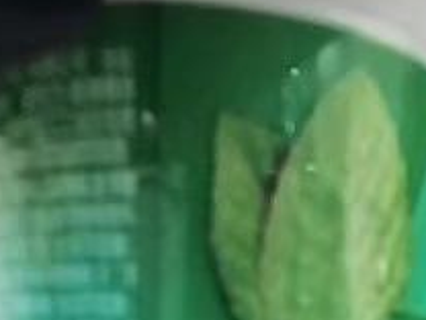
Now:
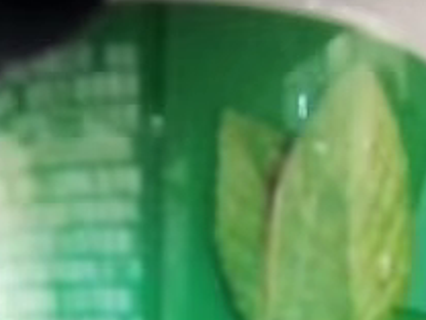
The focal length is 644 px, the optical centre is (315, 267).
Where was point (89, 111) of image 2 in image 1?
moved
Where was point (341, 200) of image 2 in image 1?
moved
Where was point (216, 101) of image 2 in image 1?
moved
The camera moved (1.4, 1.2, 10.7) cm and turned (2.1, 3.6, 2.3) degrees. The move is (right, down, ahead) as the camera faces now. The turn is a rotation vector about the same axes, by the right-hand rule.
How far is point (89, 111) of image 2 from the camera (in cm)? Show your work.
Same point in image 1: it moved, so can't triangulate
Estimated depth ~ 5.8 cm
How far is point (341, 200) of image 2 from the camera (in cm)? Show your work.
Same point in image 1: it moved, so can't triangulate
Estimated depth ~ 6.1 cm
